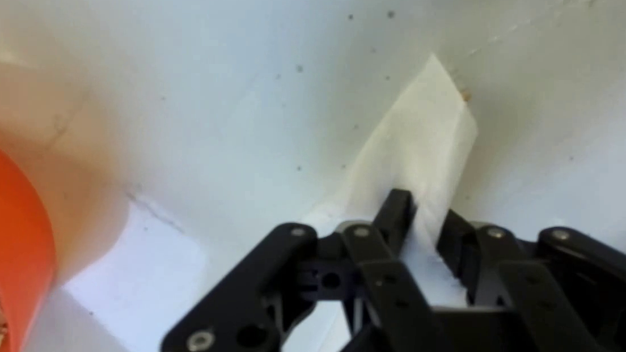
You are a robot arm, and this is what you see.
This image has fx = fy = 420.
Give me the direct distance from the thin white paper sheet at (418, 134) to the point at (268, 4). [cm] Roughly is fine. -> 7 centimeters.
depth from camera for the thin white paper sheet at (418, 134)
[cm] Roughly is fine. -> 15 centimeters.
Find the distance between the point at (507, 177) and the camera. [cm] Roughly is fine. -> 17 centimeters.
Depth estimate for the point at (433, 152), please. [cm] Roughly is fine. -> 15 centimeters.
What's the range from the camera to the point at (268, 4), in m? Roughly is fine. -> 0.14 meters.
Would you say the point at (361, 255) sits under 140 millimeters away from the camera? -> Yes.
